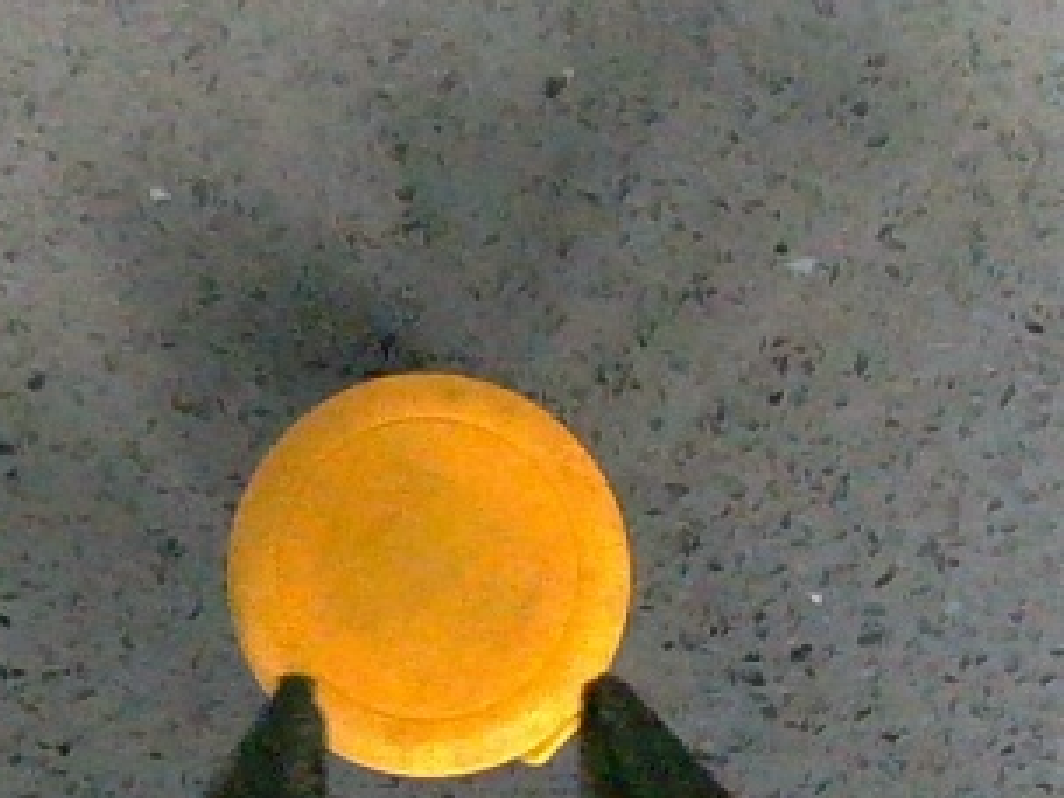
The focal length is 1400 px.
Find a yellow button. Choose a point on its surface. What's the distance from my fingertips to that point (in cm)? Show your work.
Where the fingertips would meet: pixel (453, 718), depth ≈ 10.0 cm
Yellow button: pixel (432, 547), depth ≈ 12.3 cm
Forward = object depth − fingertip depth = 12.3 − 10.0 = 2.3 cm
Right of the fingertips ≈ 0.0 cm
Down from the fingertips ≈ -1.0 cm
Distance = √(forward² + right² + down²) = √(2.3² + 0.0² + (-1.0)²) = 2.5 cm
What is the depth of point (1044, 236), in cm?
20.3
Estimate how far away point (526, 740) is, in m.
0.121
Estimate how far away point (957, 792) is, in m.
0.188
